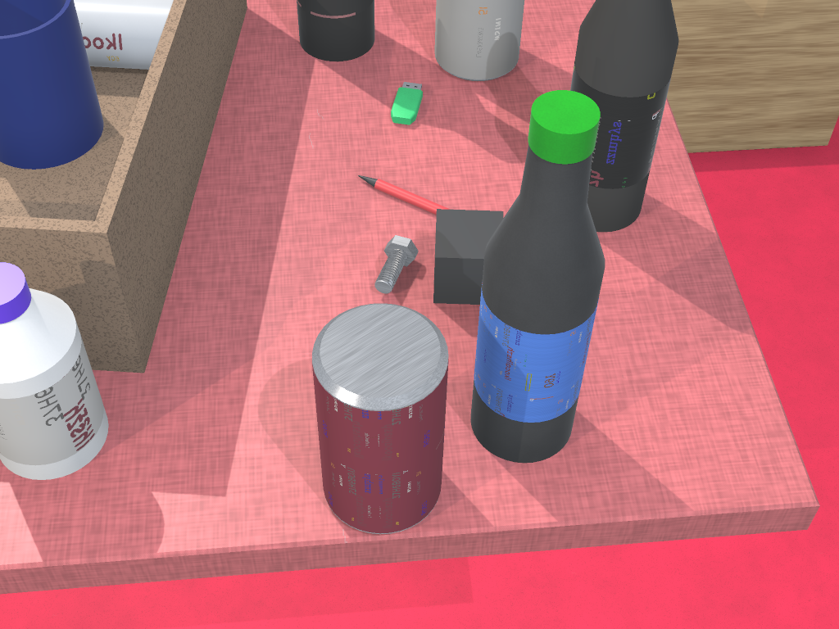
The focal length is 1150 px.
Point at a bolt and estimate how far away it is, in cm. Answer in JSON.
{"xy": [395, 262], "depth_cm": 73.6}
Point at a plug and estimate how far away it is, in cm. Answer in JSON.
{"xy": [406, 103], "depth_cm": 85.0}
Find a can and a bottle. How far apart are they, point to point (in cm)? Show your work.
Can: pixel (381, 415), depth ≈ 53.5 cm
Bottle: pixel (540, 290), depth ≈ 54.7 cm
Difference in the image plane ≈ 9.6 cm
Depth difference = 54.7 - 53.5 = 1.2 cm
Distance = √(difference in the image plane² + depth difference²) = √(9.6² + 1.2²) = 9.7 cm
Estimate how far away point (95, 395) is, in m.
0.635
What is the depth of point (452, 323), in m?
0.722
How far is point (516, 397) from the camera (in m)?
0.609
